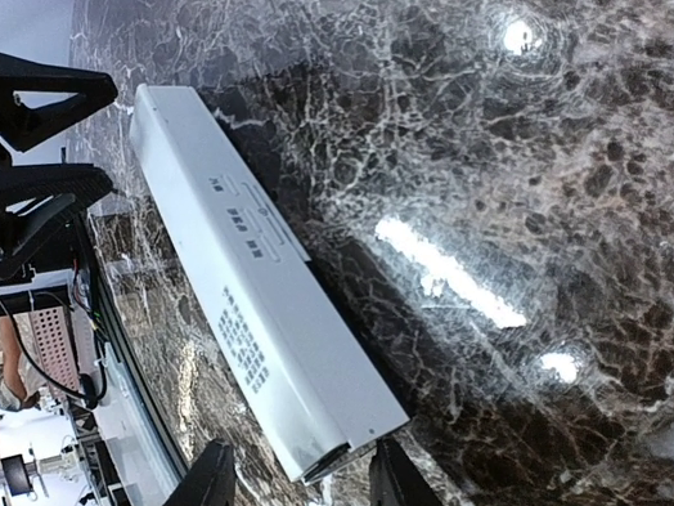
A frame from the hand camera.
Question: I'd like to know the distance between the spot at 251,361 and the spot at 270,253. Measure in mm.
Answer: 29 mm.

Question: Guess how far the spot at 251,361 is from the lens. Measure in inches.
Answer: 4 in.

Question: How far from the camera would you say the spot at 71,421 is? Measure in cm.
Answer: 319 cm.

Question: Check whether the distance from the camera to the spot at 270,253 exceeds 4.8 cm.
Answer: Yes.

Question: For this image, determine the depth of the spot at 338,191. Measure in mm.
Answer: 112 mm.

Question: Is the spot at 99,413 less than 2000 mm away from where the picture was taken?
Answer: Yes.

